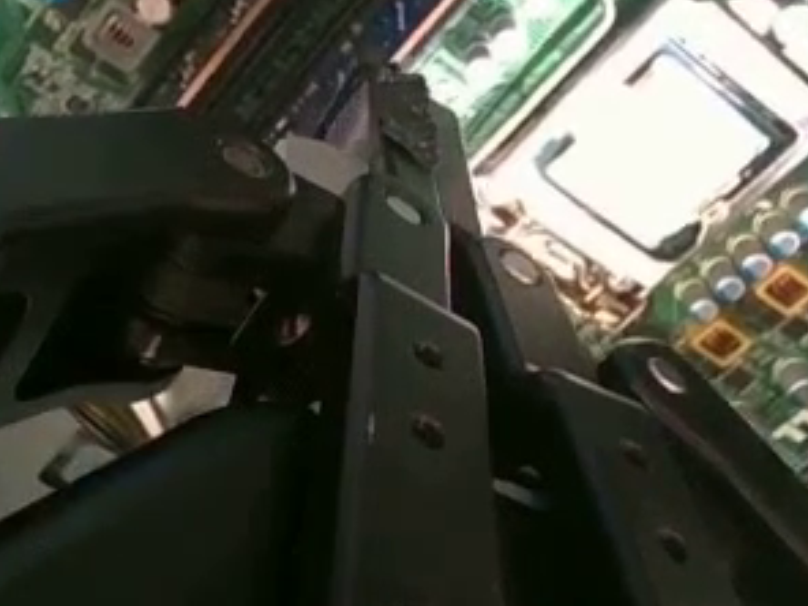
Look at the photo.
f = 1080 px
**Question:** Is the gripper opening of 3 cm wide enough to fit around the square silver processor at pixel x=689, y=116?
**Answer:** No

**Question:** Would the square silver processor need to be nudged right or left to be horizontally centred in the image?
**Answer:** Left

